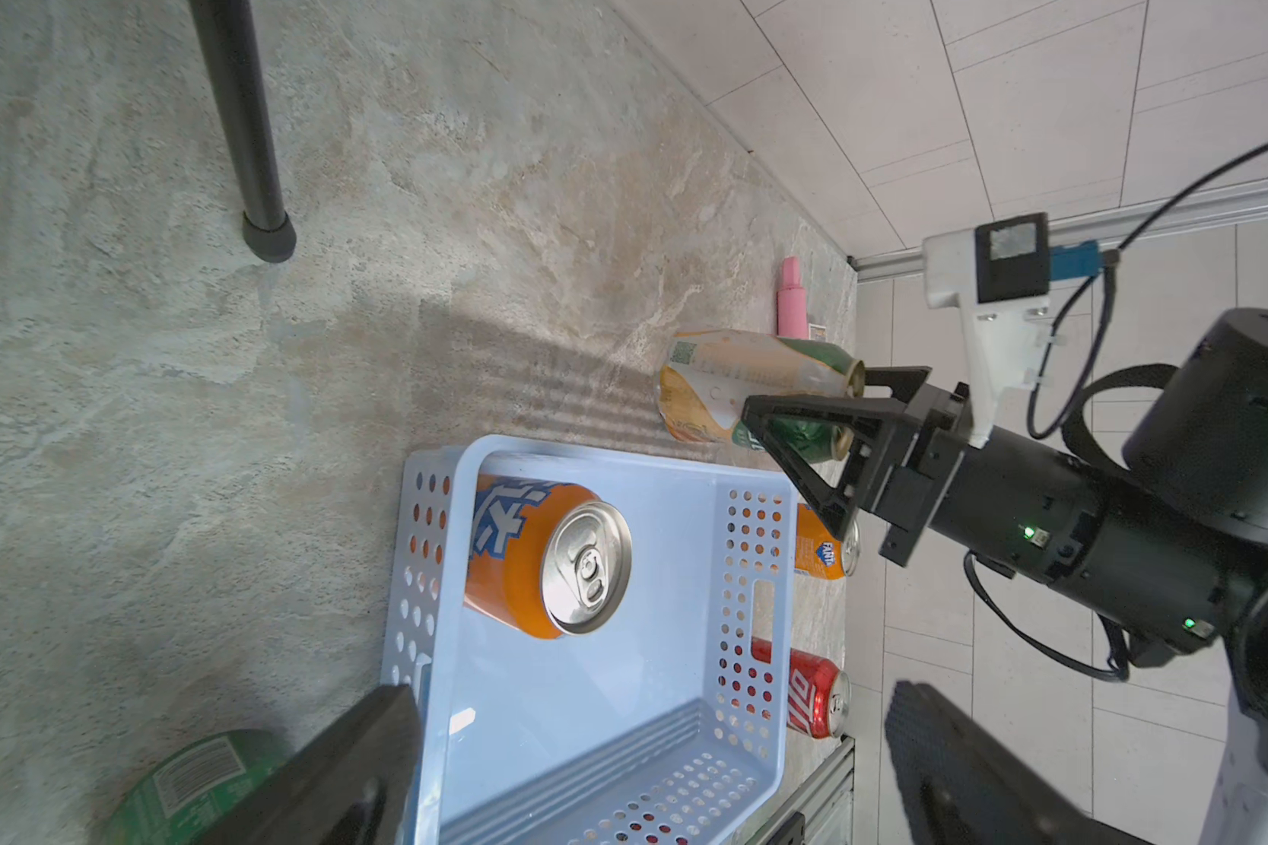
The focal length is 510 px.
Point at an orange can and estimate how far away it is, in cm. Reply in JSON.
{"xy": [552, 538], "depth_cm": 20.8}
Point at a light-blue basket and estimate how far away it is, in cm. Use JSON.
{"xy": [613, 735], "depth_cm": 39.4}
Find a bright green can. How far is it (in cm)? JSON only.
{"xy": [192, 789], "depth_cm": 18.0}
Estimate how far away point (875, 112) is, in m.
0.517
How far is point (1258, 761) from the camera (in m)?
0.237
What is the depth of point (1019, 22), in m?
0.410
